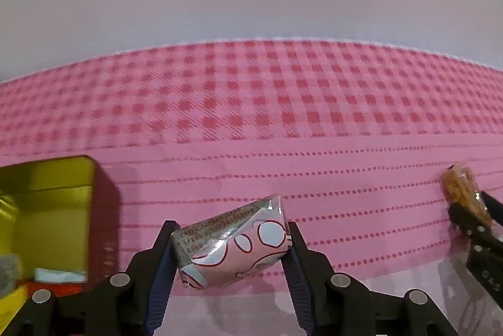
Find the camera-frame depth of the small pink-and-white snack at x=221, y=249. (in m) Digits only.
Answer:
0.087
